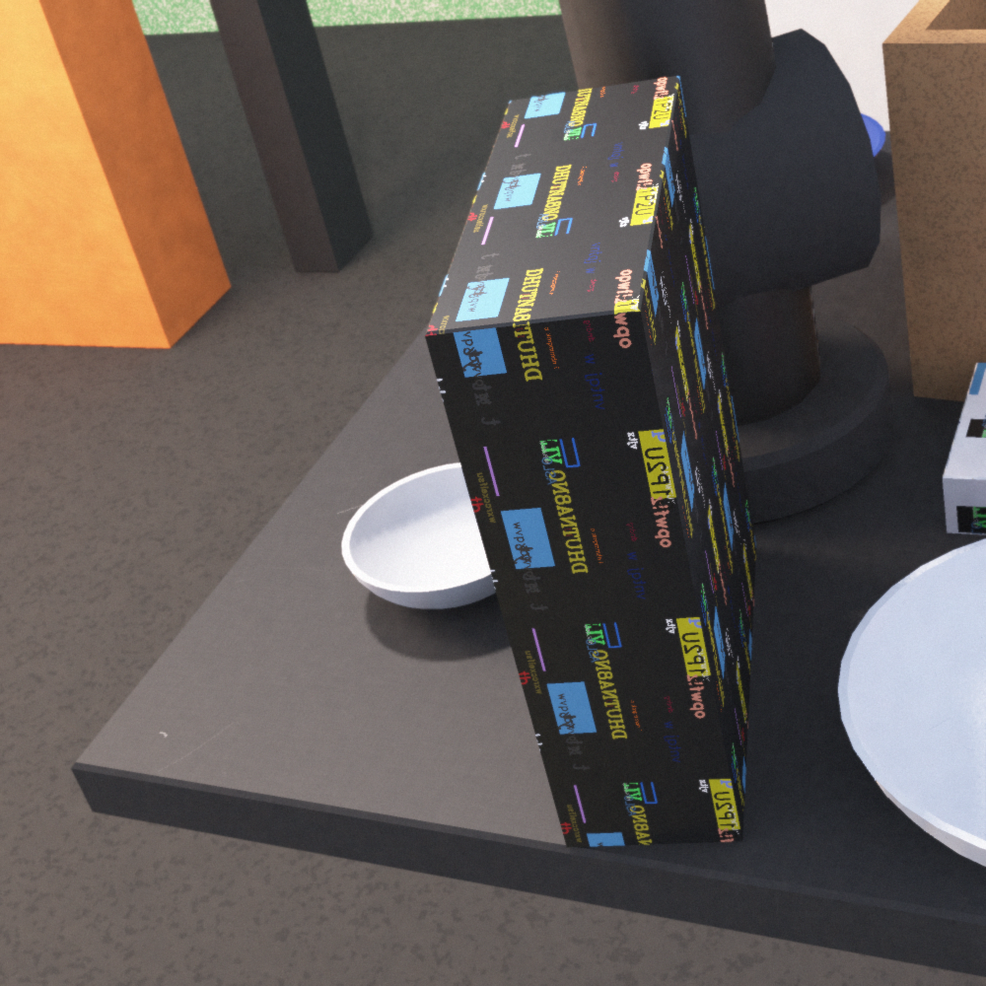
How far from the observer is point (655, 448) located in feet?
1.58

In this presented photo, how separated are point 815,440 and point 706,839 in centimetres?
19.8

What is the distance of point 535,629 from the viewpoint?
0.53 metres

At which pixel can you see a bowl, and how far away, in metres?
(420, 542), 0.751 metres

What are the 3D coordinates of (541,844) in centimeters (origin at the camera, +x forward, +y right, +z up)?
(59.3, 1.7, -12.5)

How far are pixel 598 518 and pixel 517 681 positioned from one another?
0.18 metres

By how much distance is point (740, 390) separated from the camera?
2.323 feet

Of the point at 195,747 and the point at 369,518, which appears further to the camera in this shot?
the point at 369,518

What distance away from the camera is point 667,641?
1.721 ft

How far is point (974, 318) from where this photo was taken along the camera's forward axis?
729 mm

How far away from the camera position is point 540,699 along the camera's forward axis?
0.55m

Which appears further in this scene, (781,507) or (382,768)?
(781,507)

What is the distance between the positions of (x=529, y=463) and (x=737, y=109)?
225mm

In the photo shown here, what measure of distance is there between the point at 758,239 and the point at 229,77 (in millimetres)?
3464

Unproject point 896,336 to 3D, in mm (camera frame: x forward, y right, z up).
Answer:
(815, 196, 76)

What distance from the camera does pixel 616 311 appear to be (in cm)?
45.8

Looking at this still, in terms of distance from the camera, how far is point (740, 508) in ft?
2.16

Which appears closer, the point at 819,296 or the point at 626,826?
the point at 626,826
